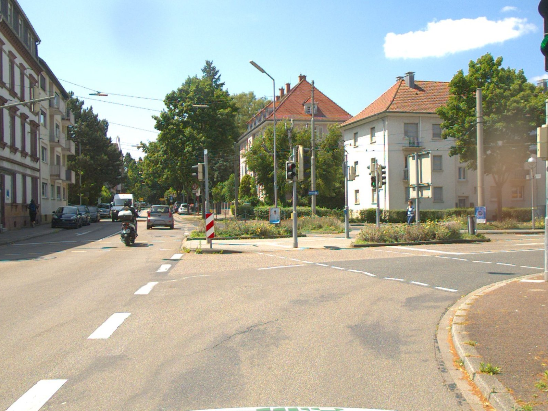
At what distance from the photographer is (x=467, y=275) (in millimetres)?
11832

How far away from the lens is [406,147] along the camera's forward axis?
51.8m

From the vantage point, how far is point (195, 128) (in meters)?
52.2

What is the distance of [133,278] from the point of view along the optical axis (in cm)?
1115

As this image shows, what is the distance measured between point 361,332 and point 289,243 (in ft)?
47.4

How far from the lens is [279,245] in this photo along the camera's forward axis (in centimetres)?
1992

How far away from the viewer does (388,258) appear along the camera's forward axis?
15.2m

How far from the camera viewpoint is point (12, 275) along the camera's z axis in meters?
11.9

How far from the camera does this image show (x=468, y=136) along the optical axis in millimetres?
40131

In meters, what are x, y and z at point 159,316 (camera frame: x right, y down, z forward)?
(-1.55, 1.43, 7.49)

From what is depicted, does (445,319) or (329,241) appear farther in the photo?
(329,241)

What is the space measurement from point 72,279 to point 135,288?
202 cm

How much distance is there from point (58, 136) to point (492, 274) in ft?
158

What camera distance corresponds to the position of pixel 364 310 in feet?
26.2

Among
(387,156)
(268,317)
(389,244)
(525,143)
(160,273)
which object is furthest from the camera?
(387,156)

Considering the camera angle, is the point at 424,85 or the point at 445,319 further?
the point at 424,85

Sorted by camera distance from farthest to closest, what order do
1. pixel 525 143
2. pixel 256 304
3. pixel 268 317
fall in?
1. pixel 525 143
2. pixel 256 304
3. pixel 268 317

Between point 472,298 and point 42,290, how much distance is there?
23.6 ft

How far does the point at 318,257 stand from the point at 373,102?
46727 mm

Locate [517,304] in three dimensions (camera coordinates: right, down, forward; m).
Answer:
(3.40, 1.33, 7.76)

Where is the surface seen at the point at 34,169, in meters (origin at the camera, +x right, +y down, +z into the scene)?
(-17.23, -2.49, 39.64)

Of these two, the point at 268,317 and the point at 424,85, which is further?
the point at 424,85

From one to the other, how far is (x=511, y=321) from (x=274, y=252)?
11.0 metres
